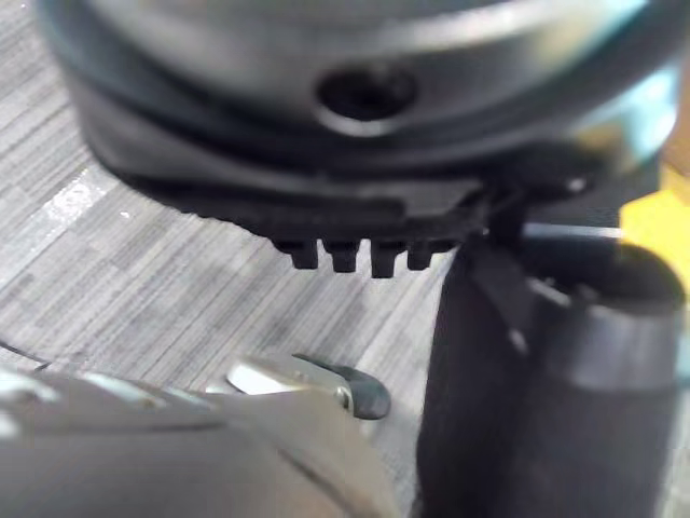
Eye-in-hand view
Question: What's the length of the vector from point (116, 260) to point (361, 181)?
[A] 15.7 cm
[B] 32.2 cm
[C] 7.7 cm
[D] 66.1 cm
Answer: [D] 66.1 cm

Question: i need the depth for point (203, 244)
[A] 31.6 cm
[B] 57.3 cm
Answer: [B] 57.3 cm

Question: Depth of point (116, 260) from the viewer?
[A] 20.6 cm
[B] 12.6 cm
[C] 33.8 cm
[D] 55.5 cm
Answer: [D] 55.5 cm

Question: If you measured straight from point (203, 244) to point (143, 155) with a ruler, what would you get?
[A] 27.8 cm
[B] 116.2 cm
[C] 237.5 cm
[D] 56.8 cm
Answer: [D] 56.8 cm

